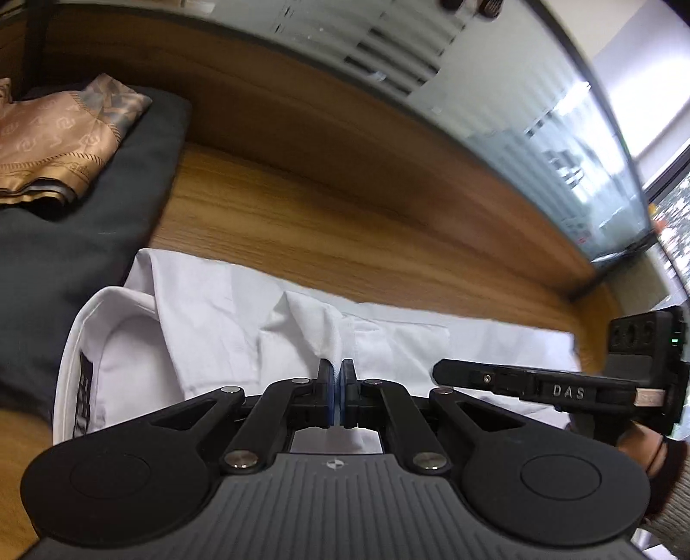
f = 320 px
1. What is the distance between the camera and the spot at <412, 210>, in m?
0.400 meters
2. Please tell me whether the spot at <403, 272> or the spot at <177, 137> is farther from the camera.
the spot at <403, 272>
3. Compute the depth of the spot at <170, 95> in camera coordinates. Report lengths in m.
0.209 meters
